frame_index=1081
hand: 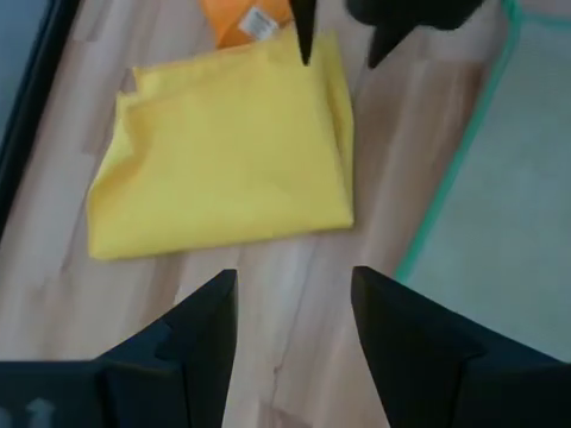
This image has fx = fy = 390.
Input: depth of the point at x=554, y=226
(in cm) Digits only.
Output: 23.4
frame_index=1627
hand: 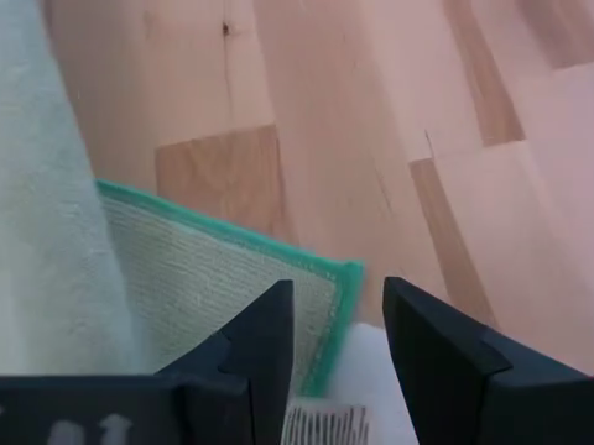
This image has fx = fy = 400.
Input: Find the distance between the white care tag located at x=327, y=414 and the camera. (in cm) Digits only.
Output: 11.6
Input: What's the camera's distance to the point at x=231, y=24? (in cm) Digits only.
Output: 16.7
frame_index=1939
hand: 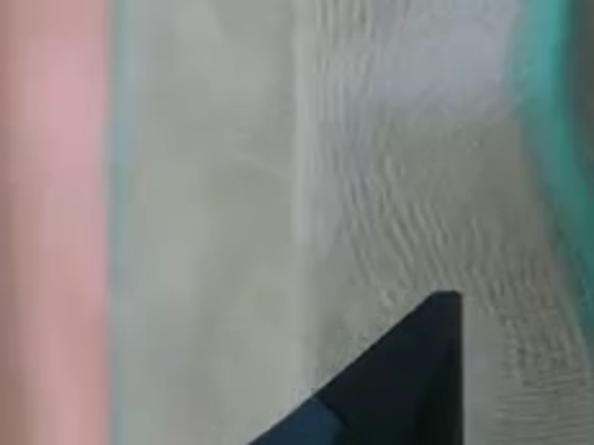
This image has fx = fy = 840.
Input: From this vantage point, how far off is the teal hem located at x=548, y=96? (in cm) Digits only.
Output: 11.5
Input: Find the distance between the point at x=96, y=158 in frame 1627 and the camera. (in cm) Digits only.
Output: 15.0
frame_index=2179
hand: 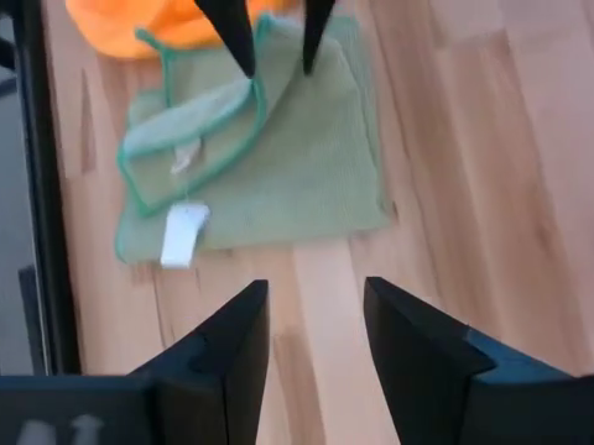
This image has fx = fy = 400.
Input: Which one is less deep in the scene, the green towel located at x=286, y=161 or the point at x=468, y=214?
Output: point at x=468, y=214
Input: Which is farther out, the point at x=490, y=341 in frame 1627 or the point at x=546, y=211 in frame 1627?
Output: point at x=546, y=211 in frame 1627
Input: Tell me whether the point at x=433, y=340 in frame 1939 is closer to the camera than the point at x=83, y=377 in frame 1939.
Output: Yes.
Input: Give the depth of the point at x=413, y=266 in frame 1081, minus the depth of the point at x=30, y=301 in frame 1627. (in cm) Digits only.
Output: 11.7
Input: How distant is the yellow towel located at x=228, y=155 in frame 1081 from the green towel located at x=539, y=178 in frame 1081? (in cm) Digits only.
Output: 21.1
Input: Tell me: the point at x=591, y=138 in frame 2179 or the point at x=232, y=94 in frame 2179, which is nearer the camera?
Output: point at x=591, y=138 in frame 2179
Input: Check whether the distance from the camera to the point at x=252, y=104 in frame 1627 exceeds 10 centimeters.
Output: Yes.
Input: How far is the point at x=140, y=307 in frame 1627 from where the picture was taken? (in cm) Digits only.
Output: 13.0
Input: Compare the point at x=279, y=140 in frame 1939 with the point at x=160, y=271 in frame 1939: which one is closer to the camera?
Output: point at x=279, y=140 in frame 1939
